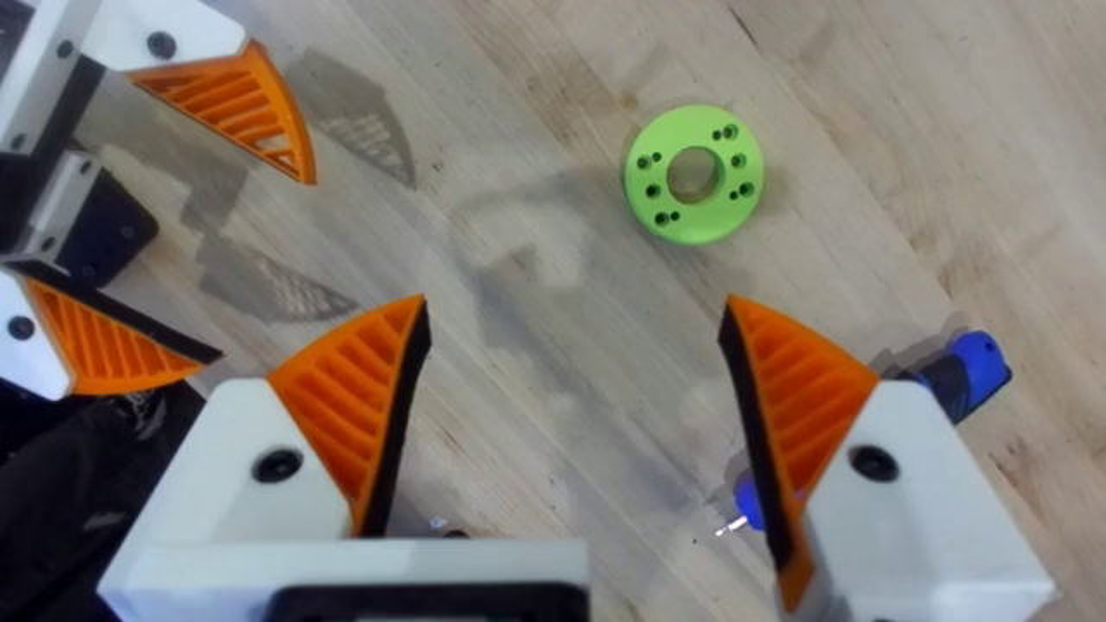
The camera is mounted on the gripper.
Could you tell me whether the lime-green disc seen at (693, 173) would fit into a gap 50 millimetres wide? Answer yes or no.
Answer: no
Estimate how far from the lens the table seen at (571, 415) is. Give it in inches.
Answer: approximately 18.4 inches
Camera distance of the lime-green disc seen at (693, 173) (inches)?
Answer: approximately 17.0 inches
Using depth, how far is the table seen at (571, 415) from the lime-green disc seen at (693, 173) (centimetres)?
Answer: approximately 19.4 centimetres
